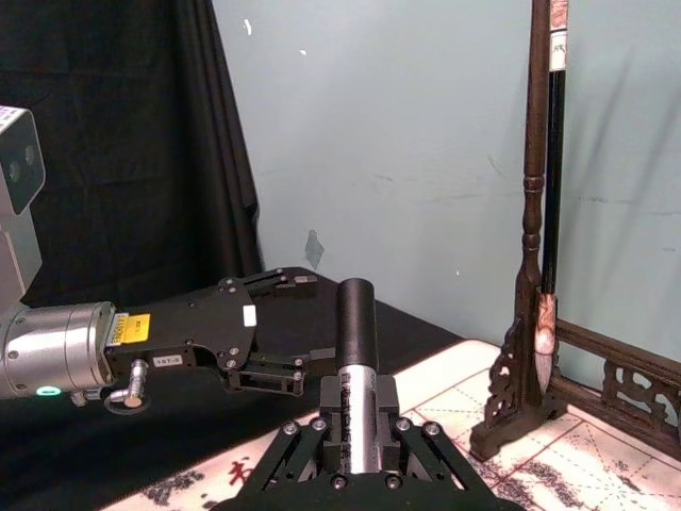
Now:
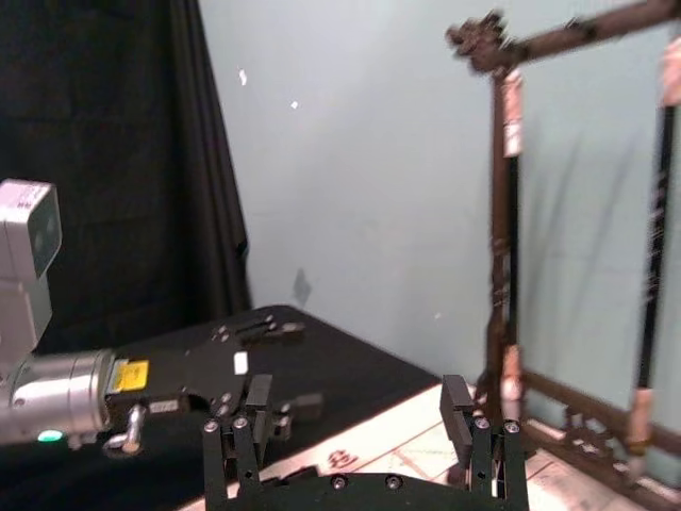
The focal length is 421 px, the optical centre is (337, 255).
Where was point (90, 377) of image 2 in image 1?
[88, 329]
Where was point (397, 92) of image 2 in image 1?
[415, 27]
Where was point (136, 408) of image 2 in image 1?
[138, 362]
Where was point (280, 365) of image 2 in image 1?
[293, 326]
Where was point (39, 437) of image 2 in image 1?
[37, 391]
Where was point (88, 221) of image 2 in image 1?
[94, 183]
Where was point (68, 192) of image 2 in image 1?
[72, 152]
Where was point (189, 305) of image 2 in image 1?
[200, 268]
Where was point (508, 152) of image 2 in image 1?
[552, 67]
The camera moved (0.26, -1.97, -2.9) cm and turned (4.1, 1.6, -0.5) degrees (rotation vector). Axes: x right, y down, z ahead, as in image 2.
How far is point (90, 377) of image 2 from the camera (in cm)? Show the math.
Same point in image 1: (88, 329)
Lens distortion: small
Without the rotation = (88, 329) rotated by (-4.1, -1.6, 0.5) degrees = (67, 360)
Shift in x = 67 - 90 = -23 px
Pixels from centre = 67 - 337 = -270 px
Depth = (focal length * move right - pixels from centre * move ahead) / shift = (421 * 0.26 - (-270) * (-2.9)) / (-23) = (109.46 - 783) / (-23) = -673.54 / (-23) = 29.3 cm
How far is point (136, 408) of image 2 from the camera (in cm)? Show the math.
Same point in image 1: (138, 362)
Lens distortion: small
Without the rotation = (138, 362) rotated by (-4.1, -1.6, 0.5) degrees = (118, 395)
Shift in x = 118 - 136 = -18 px
Pixels from centre = 118 - 337 = -219 px
Depth = (focal length * move right - pixels from centre * move ahead) / shift = (421 * 0.26 - (-219) * (-2.9)) / (-18) = (109.46 - 635.1) / (-18) = -525.64 / (-18) = 29.2 cm
